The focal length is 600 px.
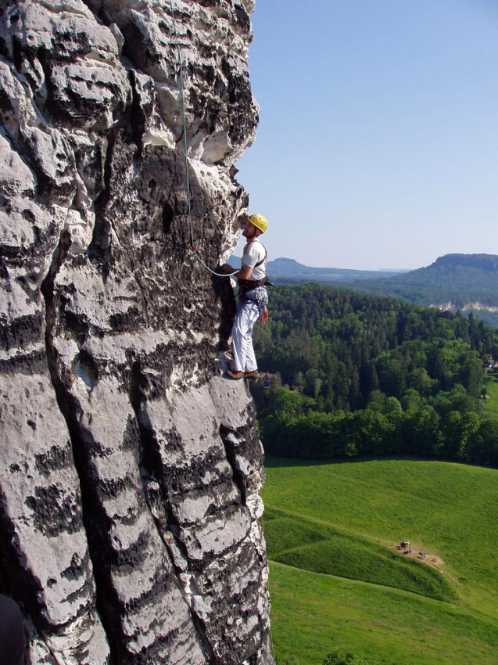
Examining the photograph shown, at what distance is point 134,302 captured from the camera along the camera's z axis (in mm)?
8484

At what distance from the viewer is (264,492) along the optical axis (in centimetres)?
6380

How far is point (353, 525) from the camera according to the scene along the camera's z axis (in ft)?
174

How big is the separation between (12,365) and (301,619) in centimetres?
3185

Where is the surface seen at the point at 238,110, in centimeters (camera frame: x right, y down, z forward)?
(-17, -370, 997)

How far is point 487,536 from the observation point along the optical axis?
50628mm

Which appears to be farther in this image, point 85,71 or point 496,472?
point 496,472

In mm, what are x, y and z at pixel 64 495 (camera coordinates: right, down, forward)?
(-2271, 2006, 7356)

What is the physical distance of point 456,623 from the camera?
3643cm

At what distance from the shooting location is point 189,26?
29.0 ft

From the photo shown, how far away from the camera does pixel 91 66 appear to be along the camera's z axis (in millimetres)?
7724

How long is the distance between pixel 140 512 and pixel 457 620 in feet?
117

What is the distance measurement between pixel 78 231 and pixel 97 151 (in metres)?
1.12

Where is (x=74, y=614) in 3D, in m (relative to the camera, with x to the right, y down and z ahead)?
(-2.10, 3.39, 7.20)

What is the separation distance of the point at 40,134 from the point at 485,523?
5529 centimetres

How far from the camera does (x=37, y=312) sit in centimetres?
737

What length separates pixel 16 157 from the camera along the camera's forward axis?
7.16 metres

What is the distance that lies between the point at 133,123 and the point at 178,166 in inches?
39.0

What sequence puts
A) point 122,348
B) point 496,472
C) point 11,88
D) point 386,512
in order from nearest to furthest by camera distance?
1. point 11,88
2. point 122,348
3. point 386,512
4. point 496,472

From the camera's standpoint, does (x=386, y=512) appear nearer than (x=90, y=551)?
No

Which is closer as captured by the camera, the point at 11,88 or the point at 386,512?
the point at 11,88

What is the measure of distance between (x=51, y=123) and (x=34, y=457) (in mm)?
4141

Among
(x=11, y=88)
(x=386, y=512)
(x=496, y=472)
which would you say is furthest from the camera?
(x=496, y=472)
